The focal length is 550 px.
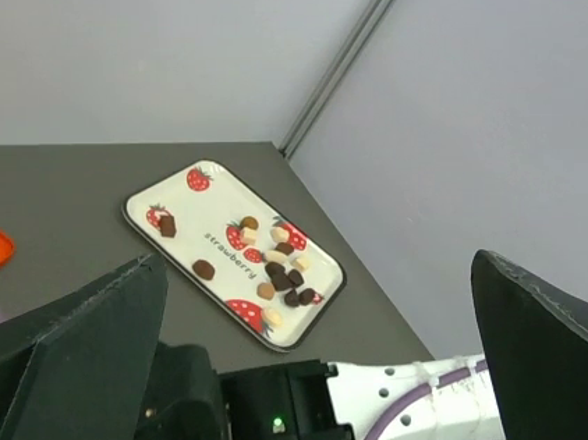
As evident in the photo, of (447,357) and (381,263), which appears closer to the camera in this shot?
(447,357)

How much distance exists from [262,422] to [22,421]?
0.284 m

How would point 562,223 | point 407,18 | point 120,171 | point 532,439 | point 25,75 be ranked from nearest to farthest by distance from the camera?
1. point 532,439
2. point 25,75
3. point 562,223
4. point 120,171
5. point 407,18

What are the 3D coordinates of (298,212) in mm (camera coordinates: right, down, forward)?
(11, -16, 1086)

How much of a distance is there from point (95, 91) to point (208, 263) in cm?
32.1

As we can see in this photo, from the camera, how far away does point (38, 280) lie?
707mm

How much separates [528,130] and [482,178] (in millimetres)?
114

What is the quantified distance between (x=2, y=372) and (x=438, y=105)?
3.196 ft

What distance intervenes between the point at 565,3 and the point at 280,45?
0.480 metres

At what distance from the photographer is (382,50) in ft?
3.430

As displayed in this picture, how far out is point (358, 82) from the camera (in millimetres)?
1098

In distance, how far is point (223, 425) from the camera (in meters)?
0.329

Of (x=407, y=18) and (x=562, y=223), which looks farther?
(x=407, y=18)

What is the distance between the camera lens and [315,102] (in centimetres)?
116.4

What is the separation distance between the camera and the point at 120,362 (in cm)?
11.9

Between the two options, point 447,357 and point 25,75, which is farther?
point 447,357

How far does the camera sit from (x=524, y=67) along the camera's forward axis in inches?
33.60

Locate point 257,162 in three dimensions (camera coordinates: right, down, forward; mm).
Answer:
(-76, -120, 1130)

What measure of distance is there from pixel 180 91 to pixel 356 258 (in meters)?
0.456

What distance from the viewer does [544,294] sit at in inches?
4.19

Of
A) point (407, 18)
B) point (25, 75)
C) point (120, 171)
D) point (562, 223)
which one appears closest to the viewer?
point (25, 75)

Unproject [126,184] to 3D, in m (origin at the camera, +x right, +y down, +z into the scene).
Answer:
(-0.275, -0.059, 0.901)

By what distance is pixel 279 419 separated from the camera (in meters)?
0.347
